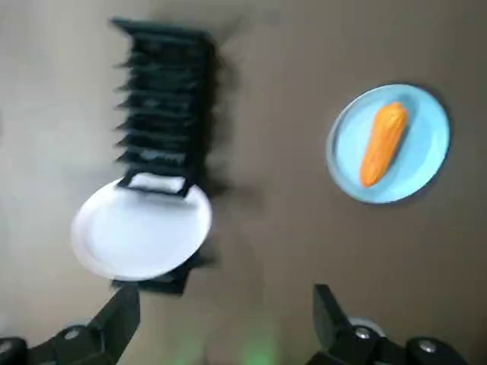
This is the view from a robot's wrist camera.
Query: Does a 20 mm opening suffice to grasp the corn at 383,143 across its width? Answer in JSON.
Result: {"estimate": false}
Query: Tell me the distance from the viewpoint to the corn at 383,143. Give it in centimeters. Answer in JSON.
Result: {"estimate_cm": 44.3}
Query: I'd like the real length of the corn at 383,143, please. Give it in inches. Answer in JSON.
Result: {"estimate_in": 5.3}
